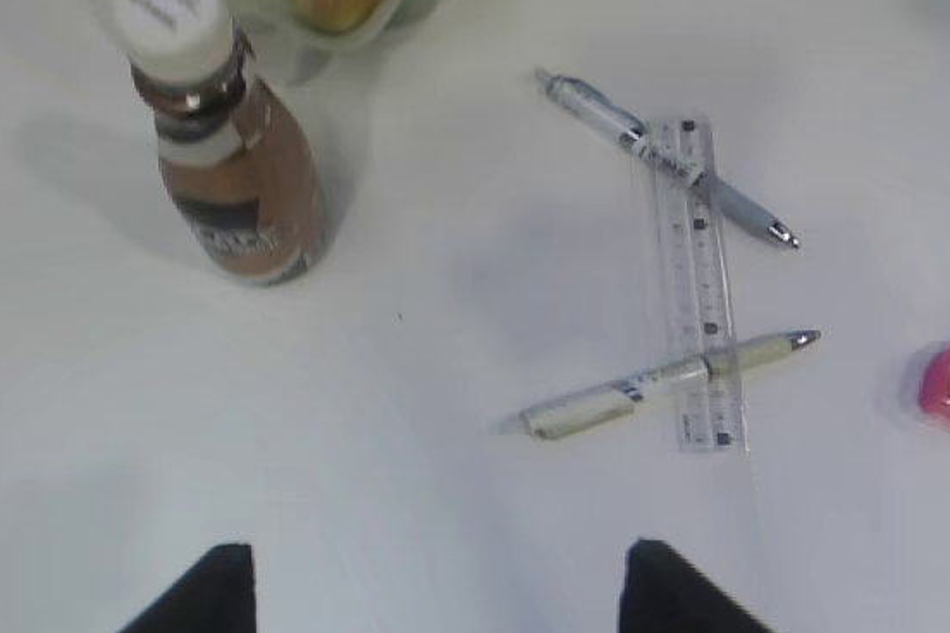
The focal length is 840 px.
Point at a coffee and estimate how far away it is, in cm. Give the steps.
Position in the image: (231, 165)
Edges: (157, 150), (280, 100)
Size in pixels = √((280 − 157)² + (150 − 100)²) = 133 px
Actual size ≈ 4.5 cm
Depth = focal length × actual size ÷ size in pixels = 840 × 4.5 ÷ 133 = 28.4 cm
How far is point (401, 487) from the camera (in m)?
0.370
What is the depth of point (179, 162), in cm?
29.1
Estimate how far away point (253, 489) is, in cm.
37.0
